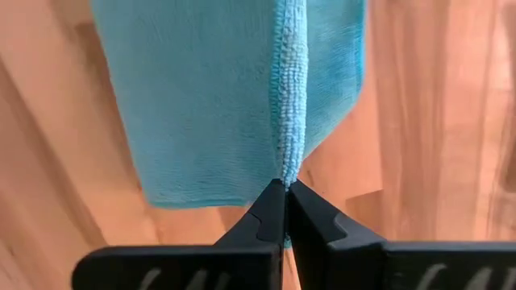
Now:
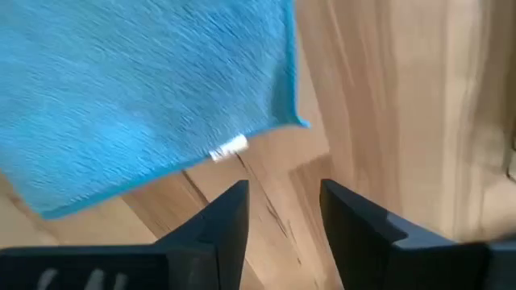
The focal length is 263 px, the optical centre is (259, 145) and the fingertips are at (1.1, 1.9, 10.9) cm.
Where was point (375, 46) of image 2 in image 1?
[429, 110]
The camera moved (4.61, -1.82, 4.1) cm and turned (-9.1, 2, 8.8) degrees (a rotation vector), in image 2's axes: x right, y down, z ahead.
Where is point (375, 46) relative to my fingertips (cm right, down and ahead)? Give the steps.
Same point in image 1: (429, 110)
Lens distortion: small
With the camera's turn undone = (429, 110) rotated by (9.1, -2, -8.8) degrees = (412, 42)
Parallax in x = 412 - 375 = 37 px
Pixels from centre = 412 - 259 = 153 px
Depth = (focal length · move right - pixels from centre · move ahead) / parallax = (263 · 4.61 - 153 · 4.1) / 37 = (1212.43 - 627.3) / 37 = 585.13 / 37 = 15.8 cm
Right of the camera ≈ 7.0 cm
Down from the camera ≈ -6.1 cm
Offset = (right, down, depth) - fingertips = (7.0, -6.1, 15.8) - (1.1, 1.9, 10.9) = (5.9, -8.0, 4.9) cm
If I closed now, would that point be between the fingertips? no
